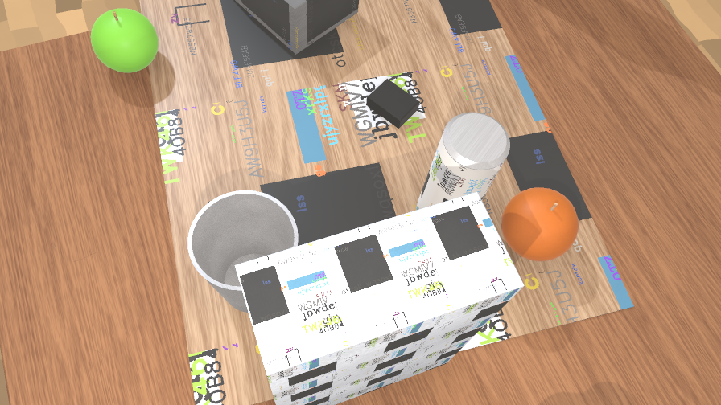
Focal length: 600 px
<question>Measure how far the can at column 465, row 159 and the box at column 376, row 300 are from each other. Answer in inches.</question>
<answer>6.8 in</answer>
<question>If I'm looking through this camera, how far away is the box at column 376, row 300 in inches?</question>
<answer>12.5 in</answer>
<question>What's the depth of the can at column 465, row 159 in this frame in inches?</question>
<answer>17.8 in</answer>
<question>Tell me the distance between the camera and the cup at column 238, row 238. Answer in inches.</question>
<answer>20.2 in</answer>
